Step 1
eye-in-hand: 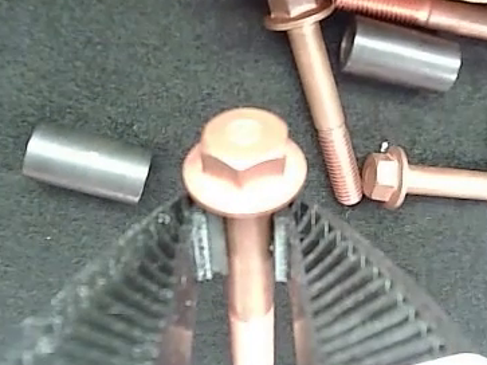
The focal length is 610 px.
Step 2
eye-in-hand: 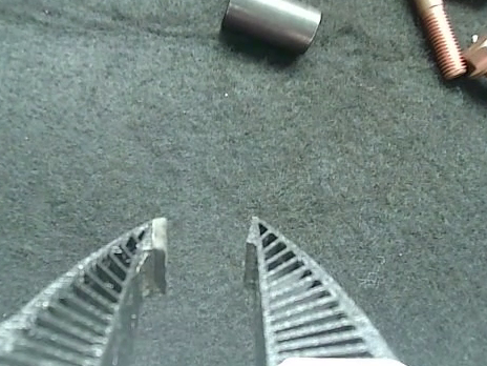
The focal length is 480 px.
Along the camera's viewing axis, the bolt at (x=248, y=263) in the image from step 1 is 0.126 m out.
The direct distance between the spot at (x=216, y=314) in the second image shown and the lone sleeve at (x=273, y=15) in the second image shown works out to 0.103 m.
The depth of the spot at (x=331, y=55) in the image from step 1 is 0.173 m.
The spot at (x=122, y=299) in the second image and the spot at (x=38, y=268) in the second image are 0.051 m apart.
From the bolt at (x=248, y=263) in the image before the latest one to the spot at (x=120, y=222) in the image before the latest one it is 0.079 m.
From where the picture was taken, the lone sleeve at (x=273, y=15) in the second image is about 0.168 m away.
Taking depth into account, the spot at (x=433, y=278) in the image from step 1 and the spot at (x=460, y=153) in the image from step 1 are 0.042 m apart.
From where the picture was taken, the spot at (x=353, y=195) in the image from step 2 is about 0.174 m away.
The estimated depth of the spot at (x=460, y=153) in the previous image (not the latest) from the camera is 0.184 m.
